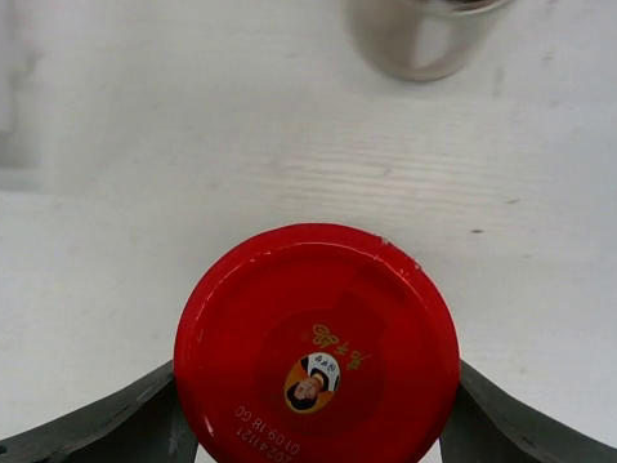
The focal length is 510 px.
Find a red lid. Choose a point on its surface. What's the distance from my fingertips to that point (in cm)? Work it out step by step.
Where the fingertips would meet: pixel (321, 361), depth ≈ 14.9 cm
Red lid: pixel (318, 359), depth ≈ 11.6 cm
Forward = object depth − fingertip depth = 11.6 − 14.9 = -3.3 cm
Right of the fingertips ≈ 0.1 cm
Down from the fingertips ≈ -0.4 cm
Distance = √(forward² + right² + down²) = √((-3.3)² + 0.1² + (-0.4)²) = 3.3 cm
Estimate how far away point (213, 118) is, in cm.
23.6
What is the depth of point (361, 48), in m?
0.23
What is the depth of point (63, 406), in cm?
25.8
